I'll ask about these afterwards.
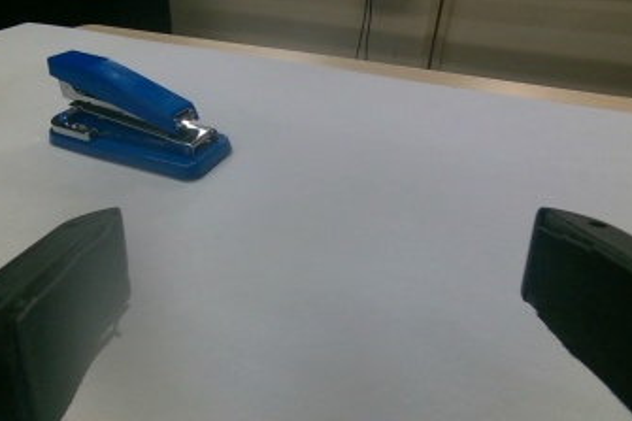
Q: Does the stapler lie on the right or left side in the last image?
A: left
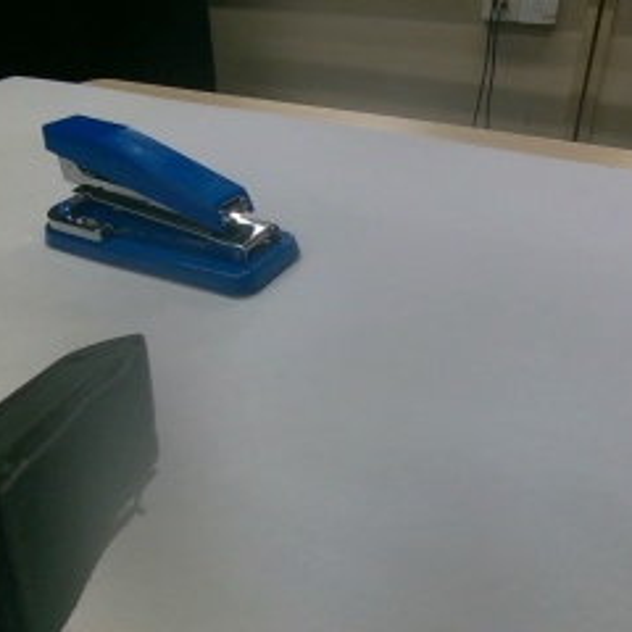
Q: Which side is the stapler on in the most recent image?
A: left
